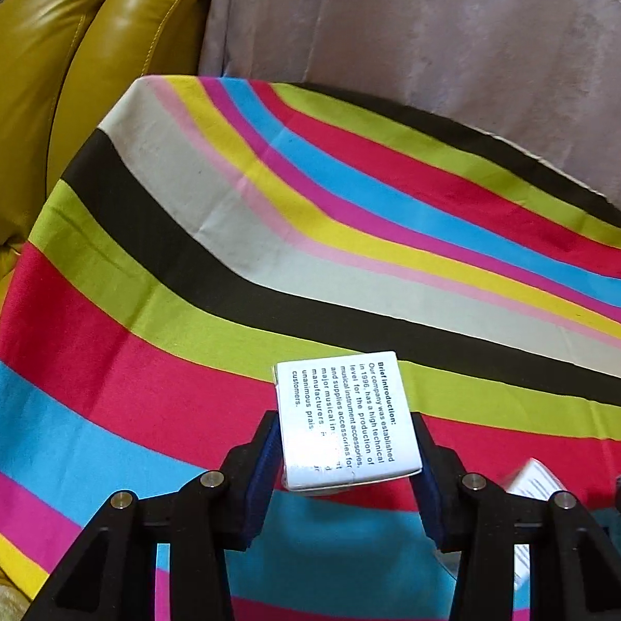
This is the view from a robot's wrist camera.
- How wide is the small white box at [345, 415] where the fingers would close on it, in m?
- Just about 0.036 m.
